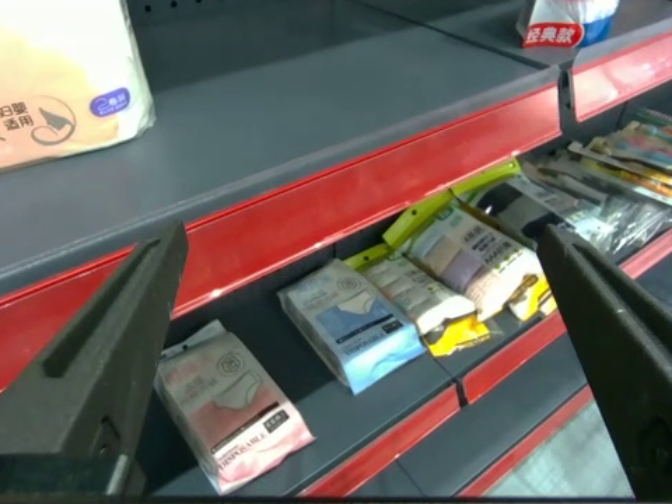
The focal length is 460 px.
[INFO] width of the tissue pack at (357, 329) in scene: 5.0 in.
